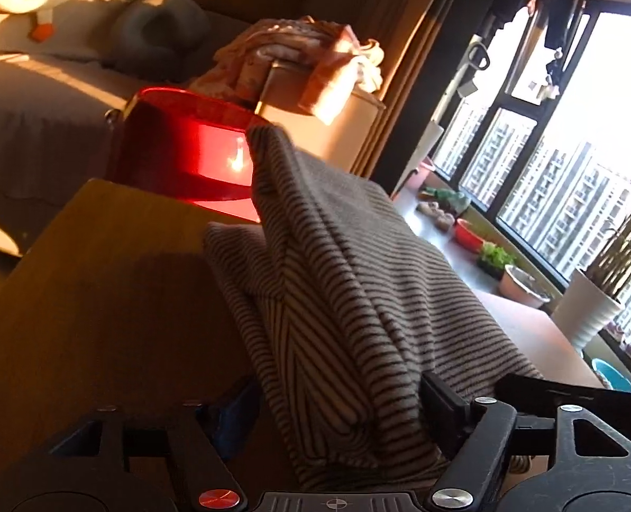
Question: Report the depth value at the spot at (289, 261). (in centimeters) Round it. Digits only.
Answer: 16

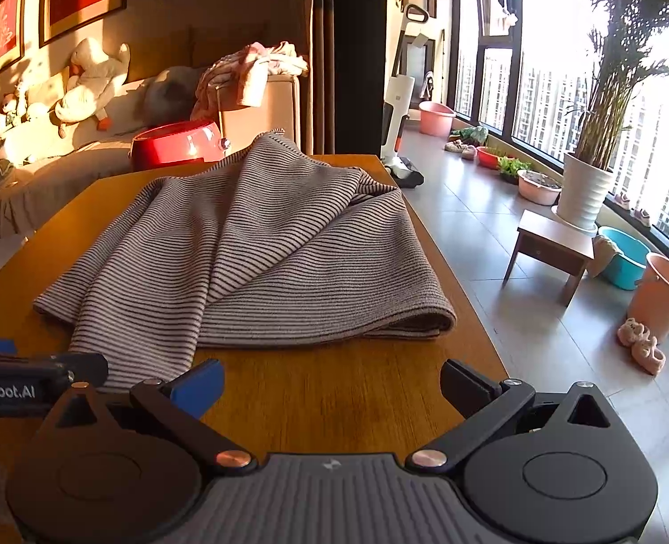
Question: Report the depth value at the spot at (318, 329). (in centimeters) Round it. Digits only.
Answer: 20

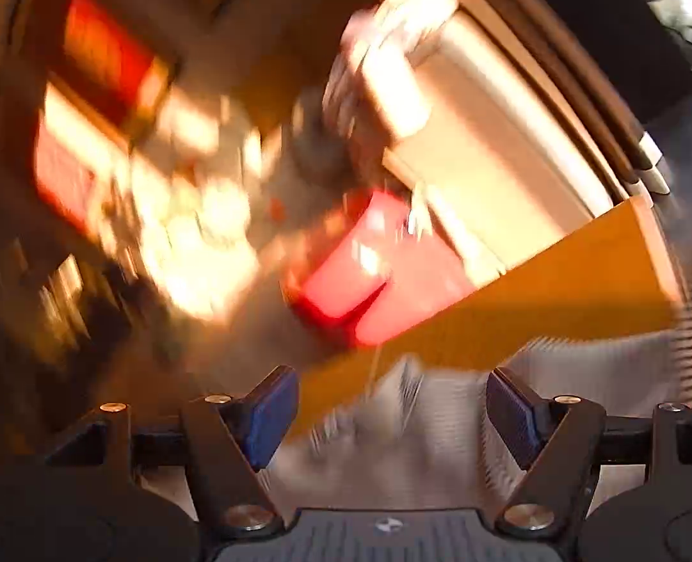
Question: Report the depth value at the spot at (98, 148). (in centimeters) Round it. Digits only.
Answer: 216

